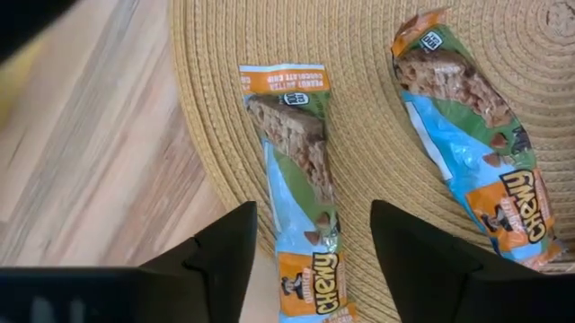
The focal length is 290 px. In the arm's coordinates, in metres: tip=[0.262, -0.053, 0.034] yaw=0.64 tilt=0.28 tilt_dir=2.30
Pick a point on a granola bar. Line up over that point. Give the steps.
Granola bar: at (296, 161)
Going straight down, the gripper lands at: (313, 203)
Offset right in the picture ≈ -0.008 m
Offset up in the picture ≈ 0.019 m
Picture right, in the arm's axes = (cos(yaw), sin(yaw)) = (cos(0.64), sin(0.64)) = (0.802, 0.597)
Picture up, in the arm's axes = (-sin(yaw), cos(yaw)) = (-0.597, 0.802)
Move = offset right * picture right + offset up * picture up = -0.008 * (0.802, 0.597) + 0.019 * (-0.597, 0.802) = (-0.018, 0.010) m
Target = tip + move = (0.262, -0.053) + (-0.018, 0.010) = (0.244, -0.043) m
Distance to move = sqrt((-0.018)^2 + 0.010^2) = 0.021 m
Lined up before moving (within 0.02 m)? 0.021 >= 0.02, so no
